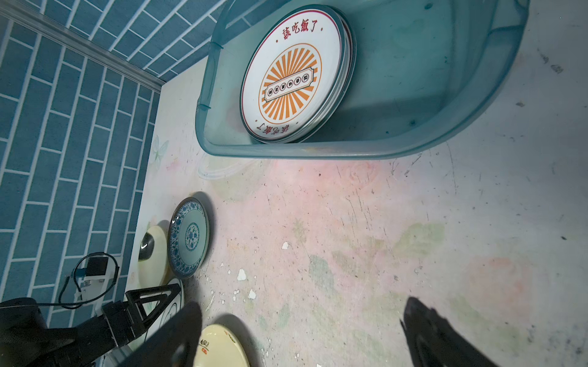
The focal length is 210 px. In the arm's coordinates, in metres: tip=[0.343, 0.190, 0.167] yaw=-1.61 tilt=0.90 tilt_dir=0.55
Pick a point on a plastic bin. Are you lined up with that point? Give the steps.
Plastic bin: pixel (438, 49)
Spot straight below the gripper: (382, 273)
Offset right in the image ≈ 0.078 m
Offset up in the image ≈ 0.220 m
Image right, in the arm's axes = (cos(yaw), sin(yaw)) = (cos(-1.61), sin(-1.61)) = (-0.039, -0.999)
Image up, in the arm's axes = (-sin(yaw), cos(yaw)) = (0.999, -0.039)
Move = offset right × image right + offset up × image up = 0.078 × (-0.039, -0.999) + 0.220 × (0.999, -0.039) = (0.217, -0.087) m
New position = tip + move = (0.343, 0.190) + (0.217, -0.087) = (0.560, 0.103) m
Length of the move = √(0.217² + (-0.087)²) = 0.234 m
Lined up (within 0.02 m)? 0.234 ≥ 0.02, so no
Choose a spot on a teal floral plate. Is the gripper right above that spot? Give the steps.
Teal floral plate: pixel (188, 231)
Spot straight below the gripper: (382, 273)
Offset right in the image ≈ -0.381 m
Offset up in the image ≈ 0.051 m
Image right, in the arm's axes = (cos(yaw), sin(yaw)) = (cos(-1.61), sin(-1.61)) = (-0.039, -0.999)
Image up, in the arm's axes = (-sin(yaw), cos(yaw)) = (0.999, -0.039)
Move = offset right × image right + offset up × image up = -0.381 × (-0.039, -0.999) + 0.051 × (0.999, -0.039) = (0.066, 0.379) m
New position = tip + move = (0.343, 0.190) + (0.066, 0.379) = (0.409, 0.569) m
Length of the move = √(0.066² + 0.379²) = 0.385 m
Lined up (within 0.02 m)? 0.385 ≥ 0.02, so no
